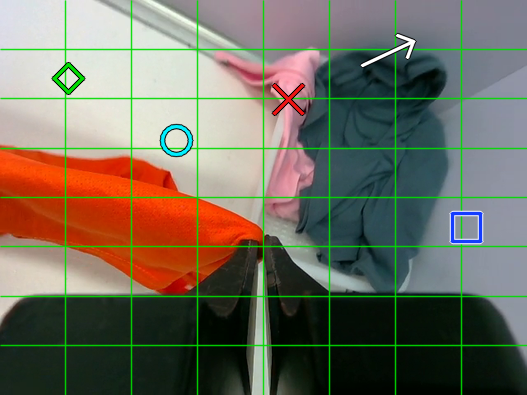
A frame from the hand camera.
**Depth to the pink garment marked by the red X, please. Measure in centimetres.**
48.5 cm

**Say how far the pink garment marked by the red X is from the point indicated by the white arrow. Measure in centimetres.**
20.1 cm

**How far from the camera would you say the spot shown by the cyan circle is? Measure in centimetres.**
53.2 cm

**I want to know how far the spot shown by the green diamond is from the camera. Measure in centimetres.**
50.0 cm

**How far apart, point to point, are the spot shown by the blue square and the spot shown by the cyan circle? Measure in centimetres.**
45.2 cm

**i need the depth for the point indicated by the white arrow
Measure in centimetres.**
47.1 cm

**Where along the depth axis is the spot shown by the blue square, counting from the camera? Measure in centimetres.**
44.4 cm

